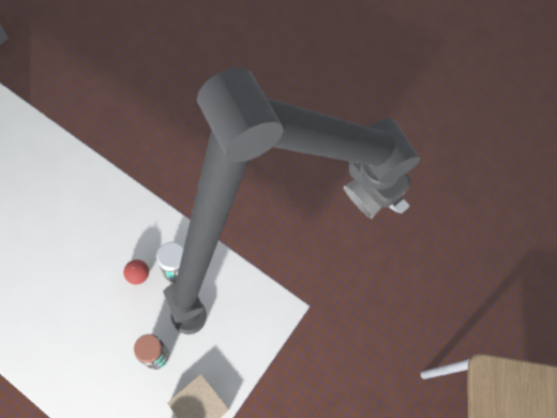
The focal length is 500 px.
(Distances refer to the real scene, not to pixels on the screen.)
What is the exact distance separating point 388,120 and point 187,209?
63.42 inches

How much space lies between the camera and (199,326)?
113.3cm

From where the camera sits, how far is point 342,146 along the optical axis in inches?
23.12

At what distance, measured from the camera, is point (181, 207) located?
2.20 meters

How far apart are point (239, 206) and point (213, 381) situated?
1178mm

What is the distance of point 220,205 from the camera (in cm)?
60.2

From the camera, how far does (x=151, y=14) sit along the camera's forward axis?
261.1 centimetres

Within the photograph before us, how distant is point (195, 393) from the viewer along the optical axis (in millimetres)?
1071

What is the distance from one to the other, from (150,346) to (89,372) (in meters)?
0.21

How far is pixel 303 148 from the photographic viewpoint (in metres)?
0.55

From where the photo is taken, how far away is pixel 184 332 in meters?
1.13

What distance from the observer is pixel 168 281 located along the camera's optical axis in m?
1.20

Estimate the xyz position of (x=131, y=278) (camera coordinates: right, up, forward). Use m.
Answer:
(-0.342, -0.160, 1.146)

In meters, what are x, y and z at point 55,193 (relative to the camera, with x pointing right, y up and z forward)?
(-0.575, 0.040, 1.261)

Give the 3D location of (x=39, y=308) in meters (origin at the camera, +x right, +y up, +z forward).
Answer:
(-0.561, -0.232, 1.146)

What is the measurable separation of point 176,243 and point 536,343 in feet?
5.58
